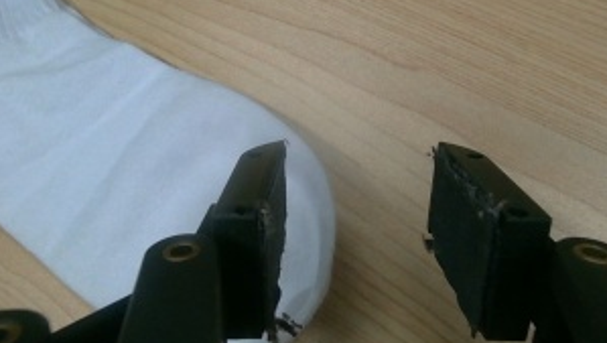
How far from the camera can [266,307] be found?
7.9 centimetres

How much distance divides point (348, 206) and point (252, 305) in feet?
0.25

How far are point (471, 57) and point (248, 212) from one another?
121mm

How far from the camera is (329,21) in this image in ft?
0.57

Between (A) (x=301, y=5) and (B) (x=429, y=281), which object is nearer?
(B) (x=429, y=281)

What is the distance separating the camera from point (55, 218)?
0.531ft

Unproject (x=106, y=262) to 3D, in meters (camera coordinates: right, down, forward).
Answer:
(-0.067, 0.031, 0.153)

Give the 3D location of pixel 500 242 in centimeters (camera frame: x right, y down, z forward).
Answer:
(3.2, 1.2, 7.2)

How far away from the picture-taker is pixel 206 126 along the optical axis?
16.5cm

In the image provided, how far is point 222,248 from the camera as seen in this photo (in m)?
0.08

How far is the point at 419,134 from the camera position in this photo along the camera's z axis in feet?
0.50

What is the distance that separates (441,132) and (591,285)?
3.78 inches

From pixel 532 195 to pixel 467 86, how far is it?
0.04 m

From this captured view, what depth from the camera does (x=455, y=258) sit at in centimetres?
8.7

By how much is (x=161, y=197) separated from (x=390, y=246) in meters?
0.08

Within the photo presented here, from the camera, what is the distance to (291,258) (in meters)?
0.14

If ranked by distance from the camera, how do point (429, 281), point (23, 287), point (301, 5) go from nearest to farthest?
point (429, 281) → point (23, 287) → point (301, 5)

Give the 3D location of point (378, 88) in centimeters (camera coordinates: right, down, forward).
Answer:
(2.8, -3.1, 16.2)

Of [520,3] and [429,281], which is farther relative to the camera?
[520,3]

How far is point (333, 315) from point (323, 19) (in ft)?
0.37

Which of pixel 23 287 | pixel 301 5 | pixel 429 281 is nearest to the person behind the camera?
pixel 429 281

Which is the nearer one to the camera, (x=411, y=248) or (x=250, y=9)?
(x=411, y=248)

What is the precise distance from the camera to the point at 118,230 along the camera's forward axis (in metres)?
0.16
